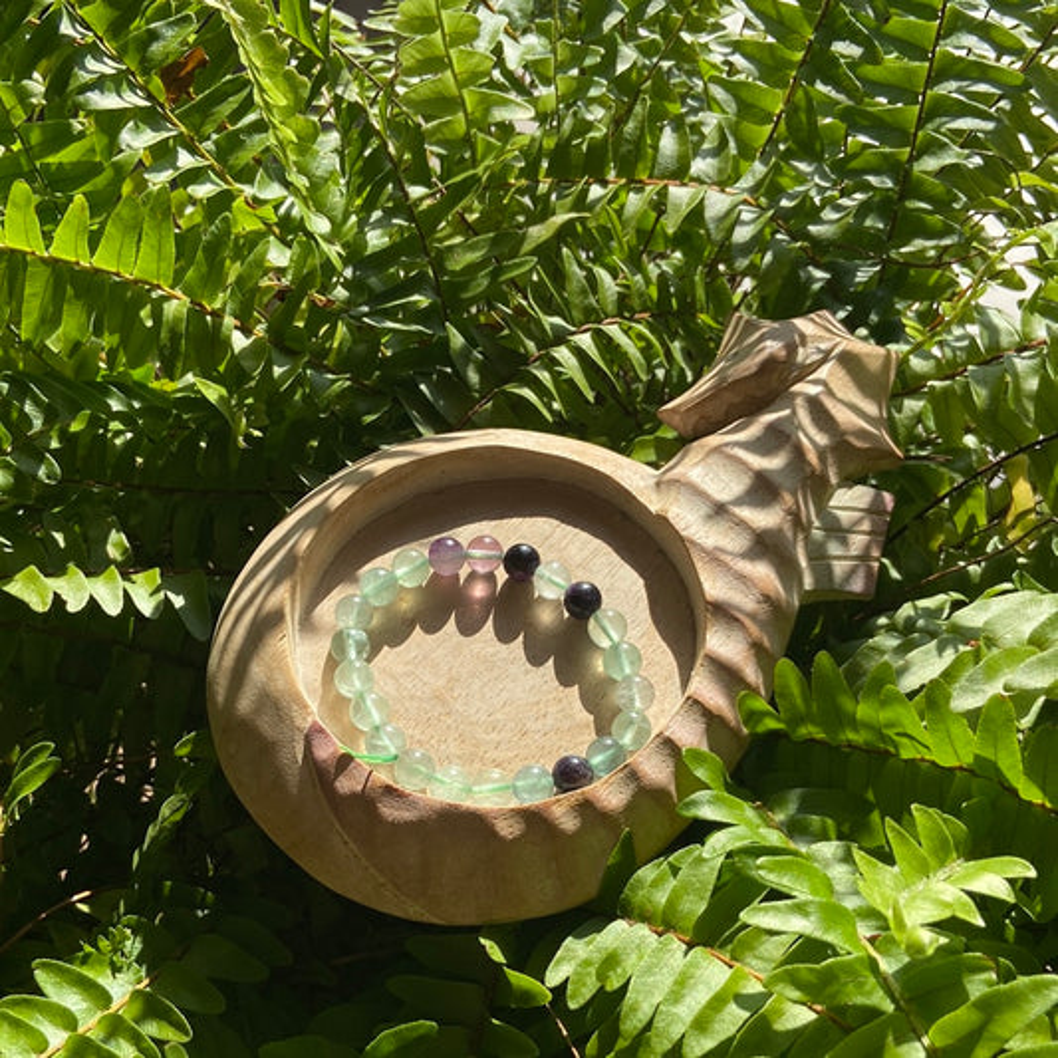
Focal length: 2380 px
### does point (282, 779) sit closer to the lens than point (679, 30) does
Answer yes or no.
yes

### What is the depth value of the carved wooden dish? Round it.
about 21 in

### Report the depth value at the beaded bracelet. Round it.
about 21 in

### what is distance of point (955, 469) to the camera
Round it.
about 23 in

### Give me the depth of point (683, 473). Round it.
about 21 in

